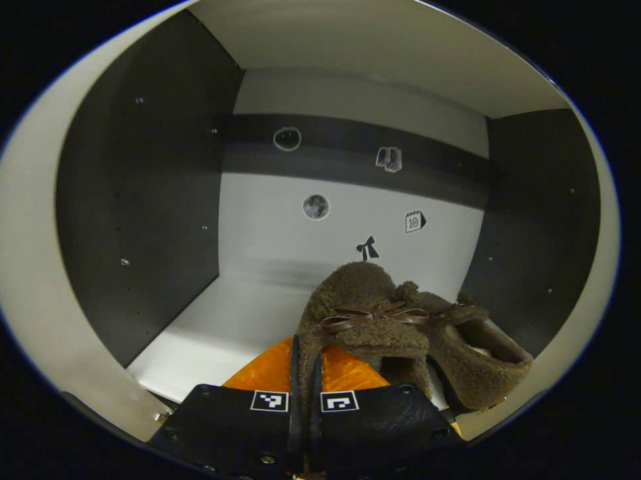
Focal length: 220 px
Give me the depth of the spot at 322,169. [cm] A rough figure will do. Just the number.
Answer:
29
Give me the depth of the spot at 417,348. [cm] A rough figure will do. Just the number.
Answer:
11
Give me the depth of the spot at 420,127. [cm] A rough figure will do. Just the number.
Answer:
26
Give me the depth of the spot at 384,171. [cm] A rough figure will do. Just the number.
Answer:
29
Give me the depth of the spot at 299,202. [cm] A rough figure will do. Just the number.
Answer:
31
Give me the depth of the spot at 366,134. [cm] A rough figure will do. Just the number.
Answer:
27
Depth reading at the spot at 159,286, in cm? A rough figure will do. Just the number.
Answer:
18
